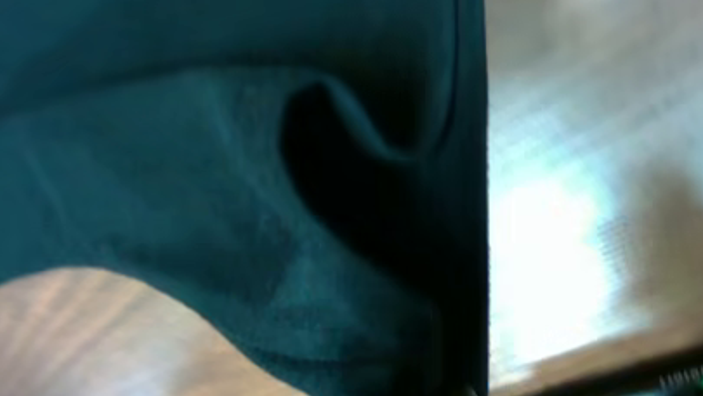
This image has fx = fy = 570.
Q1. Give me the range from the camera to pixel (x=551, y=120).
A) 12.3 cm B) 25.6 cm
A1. B) 25.6 cm

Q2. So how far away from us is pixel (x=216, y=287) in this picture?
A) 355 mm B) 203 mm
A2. A) 355 mm

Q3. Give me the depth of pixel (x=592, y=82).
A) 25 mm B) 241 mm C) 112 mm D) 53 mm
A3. B) 241 mm

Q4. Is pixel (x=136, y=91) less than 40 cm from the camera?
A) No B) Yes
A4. B) Yes

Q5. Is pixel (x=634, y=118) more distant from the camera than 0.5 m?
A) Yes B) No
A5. B) No

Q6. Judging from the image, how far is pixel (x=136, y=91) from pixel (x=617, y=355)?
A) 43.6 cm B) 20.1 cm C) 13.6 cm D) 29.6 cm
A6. D) 29.6 cm

